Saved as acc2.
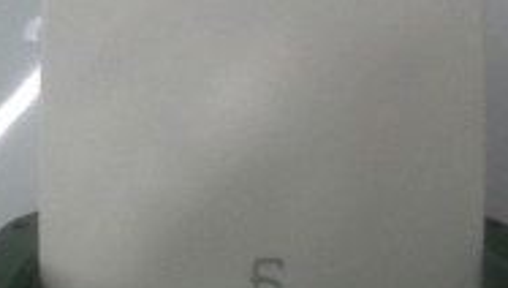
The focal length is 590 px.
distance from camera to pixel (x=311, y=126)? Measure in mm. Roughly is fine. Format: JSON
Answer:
{"answer_mm": 85}
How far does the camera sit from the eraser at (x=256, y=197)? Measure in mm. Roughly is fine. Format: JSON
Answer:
{"answer_mm": 83}
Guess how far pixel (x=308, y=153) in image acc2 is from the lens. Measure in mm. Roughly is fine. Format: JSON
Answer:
{"answer_mm": 85}
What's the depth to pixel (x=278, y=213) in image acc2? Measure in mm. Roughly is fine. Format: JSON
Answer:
{"answer_mm": 83}
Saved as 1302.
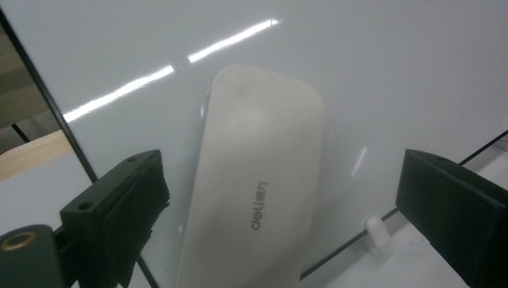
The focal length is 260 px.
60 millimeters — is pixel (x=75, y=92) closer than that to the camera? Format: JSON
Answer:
{"answer": false}
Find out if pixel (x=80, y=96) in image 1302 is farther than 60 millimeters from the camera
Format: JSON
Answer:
{"answer": true}
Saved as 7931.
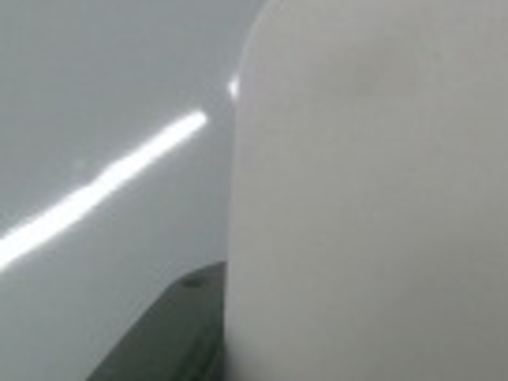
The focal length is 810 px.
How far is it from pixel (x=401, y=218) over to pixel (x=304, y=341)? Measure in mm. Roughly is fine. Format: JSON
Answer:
{"answer_mm": 16}
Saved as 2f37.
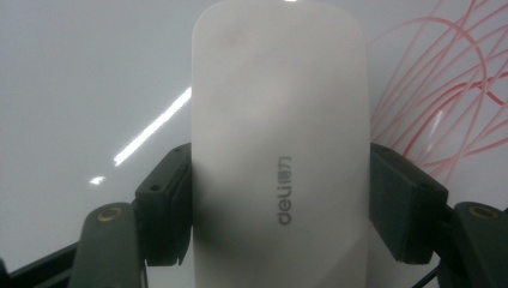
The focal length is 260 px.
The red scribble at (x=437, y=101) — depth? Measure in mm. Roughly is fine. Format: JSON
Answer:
{"answer_mm": 120}
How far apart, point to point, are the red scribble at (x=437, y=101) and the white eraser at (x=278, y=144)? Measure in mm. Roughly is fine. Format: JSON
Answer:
{"answer_mm": 88}
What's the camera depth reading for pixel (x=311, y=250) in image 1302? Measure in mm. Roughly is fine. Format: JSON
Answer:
{"answer_mm": 164}
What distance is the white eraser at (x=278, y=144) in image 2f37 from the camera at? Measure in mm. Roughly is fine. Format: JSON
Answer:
{"answer_mm": 85}
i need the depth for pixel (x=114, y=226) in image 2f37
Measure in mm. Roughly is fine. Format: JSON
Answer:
{"answer_mm": 62}
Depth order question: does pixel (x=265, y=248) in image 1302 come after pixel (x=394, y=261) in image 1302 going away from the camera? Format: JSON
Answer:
{"answer": false}
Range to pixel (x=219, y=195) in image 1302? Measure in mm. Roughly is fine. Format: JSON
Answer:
{"answer_mm": 128}
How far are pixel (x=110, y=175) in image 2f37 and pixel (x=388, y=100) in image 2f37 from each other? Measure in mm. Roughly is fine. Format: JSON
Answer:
{"answer_mm": 144}
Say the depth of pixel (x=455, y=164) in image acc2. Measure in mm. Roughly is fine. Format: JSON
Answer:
{"answer_mm": 87}
